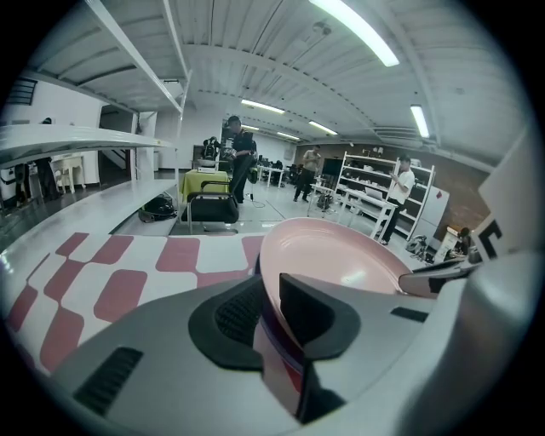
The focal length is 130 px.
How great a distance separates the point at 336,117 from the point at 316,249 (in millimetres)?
4793

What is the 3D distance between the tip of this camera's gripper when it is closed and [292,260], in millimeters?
52

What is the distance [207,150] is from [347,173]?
497.5 cm

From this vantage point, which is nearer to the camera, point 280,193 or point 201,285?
point 201,285

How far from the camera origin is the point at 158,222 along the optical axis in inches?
44.79

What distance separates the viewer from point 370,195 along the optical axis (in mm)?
1728

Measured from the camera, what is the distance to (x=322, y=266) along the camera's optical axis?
16.7 cm

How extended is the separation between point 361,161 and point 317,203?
7.852 feet

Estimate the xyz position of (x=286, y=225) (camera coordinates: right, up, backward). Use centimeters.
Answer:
(2.3, -1.7, -18.2)

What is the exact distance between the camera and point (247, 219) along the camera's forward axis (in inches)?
81.20

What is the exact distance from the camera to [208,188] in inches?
62.90

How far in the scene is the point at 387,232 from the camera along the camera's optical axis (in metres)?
1.864

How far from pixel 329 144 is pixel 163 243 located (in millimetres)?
6589

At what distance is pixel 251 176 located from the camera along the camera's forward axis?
241.1 centimetres

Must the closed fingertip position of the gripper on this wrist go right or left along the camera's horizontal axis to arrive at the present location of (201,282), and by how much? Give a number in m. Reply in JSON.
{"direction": "left", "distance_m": 0.098}

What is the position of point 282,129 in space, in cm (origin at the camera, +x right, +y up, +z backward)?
(54.4, 381.4, -517.2)

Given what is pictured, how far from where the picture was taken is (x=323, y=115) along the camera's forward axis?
3356 mm

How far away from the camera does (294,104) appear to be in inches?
121.01

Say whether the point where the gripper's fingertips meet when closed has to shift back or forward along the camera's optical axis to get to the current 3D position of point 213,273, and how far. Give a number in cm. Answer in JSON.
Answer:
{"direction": "forward", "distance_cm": 5.3}

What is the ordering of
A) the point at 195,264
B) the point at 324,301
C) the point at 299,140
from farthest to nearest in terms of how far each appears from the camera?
the point at 299,140, the point at 195,264, the point at 324,301

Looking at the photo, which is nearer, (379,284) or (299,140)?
(379,284)

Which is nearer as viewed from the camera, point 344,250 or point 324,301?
point 324,301

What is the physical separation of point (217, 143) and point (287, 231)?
15.394 ft

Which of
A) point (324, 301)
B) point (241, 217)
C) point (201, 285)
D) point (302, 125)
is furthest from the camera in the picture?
point (302, 125)

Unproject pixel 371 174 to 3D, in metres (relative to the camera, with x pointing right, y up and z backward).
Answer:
(3.394, 1.313, -3.538)

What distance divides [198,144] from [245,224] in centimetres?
410.1

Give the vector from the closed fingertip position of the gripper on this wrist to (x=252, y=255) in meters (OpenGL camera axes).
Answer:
(-0.039, -0.020, -0.103)
